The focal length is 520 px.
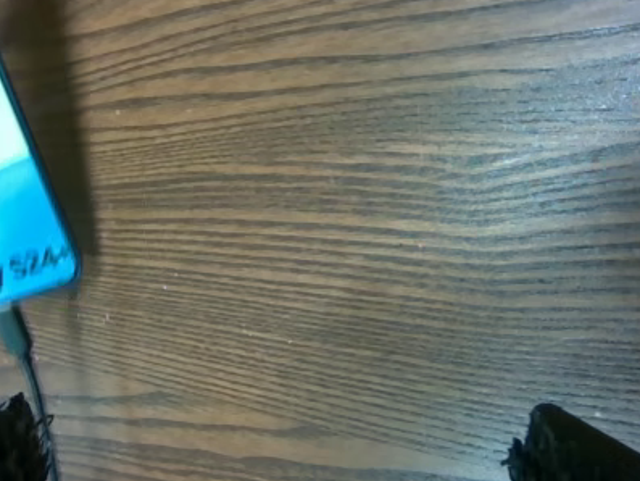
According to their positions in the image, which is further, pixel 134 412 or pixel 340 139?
pixel 134 412

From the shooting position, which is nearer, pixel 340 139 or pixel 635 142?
pixel 635 142

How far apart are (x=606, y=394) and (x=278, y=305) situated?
0.103 metres

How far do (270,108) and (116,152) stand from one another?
82 millimetres

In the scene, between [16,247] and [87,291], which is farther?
[87,291]

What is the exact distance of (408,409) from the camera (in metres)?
0.168

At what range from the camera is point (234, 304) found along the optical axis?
19.8 centimetres

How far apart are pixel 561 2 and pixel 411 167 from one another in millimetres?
55

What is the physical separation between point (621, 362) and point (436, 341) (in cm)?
4.8

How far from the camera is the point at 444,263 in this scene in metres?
0.155

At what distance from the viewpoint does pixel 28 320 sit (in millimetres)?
274

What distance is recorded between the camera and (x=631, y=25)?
0.125 meters

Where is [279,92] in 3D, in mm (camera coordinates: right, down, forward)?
(-14, -50, 176)

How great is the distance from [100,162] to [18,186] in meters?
0.036

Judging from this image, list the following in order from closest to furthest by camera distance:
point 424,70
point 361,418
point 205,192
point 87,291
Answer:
point 424,70 < point 361,418 < point 205,192 < point 87,291

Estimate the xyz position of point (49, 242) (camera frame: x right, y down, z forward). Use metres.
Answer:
(-0.112, 0.001, 0.210)

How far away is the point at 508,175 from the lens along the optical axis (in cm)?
14.3

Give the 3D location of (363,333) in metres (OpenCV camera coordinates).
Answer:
(0.014, 0.030, 0.172)

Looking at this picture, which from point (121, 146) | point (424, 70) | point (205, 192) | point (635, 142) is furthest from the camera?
point (121, 146)

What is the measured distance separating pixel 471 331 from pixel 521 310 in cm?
1.6

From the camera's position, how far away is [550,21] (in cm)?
13.3

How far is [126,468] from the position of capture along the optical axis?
24.7 cm

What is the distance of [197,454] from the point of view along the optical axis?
0.722 ft
